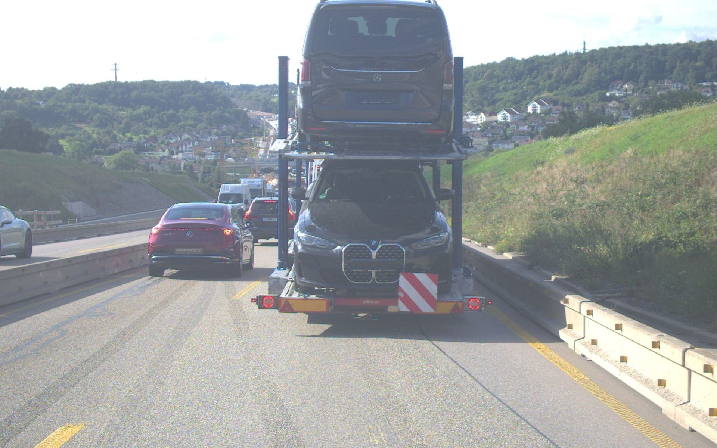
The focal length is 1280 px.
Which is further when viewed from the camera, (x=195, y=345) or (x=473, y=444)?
(x=195, y=345)

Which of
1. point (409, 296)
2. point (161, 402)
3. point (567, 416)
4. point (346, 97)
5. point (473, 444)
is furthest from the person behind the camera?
point (346, 97)

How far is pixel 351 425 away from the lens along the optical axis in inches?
344

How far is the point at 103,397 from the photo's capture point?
386 inches

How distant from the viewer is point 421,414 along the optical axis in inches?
359

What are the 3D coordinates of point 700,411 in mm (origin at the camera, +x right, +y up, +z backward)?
(2315, -1281, -8595)

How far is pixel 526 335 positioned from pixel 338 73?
142 inches

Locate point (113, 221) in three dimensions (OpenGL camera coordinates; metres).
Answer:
(-10.79, -0.09, -56.89)

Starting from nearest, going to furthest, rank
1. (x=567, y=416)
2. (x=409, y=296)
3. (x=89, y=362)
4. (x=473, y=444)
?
(x=473, y=444)
(x=567, y=416)
(x=89, y=362)
(x=409, y=296)

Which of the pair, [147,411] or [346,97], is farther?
[346,97]

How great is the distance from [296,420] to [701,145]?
42.2 metres

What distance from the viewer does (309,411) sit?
30.0 feet

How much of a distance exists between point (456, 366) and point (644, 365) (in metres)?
2.14

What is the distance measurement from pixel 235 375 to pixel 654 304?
25.6ft

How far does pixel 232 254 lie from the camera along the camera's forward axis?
24.0 meters

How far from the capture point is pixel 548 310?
15978mm

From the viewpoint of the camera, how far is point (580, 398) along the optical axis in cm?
989

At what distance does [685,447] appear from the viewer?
7.91m

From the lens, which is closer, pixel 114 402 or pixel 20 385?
pixel 114 402

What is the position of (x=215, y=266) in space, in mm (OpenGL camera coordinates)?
(-2668, -887, -24220)

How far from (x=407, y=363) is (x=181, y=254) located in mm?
12409

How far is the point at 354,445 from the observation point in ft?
26.6

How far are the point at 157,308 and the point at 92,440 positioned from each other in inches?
385
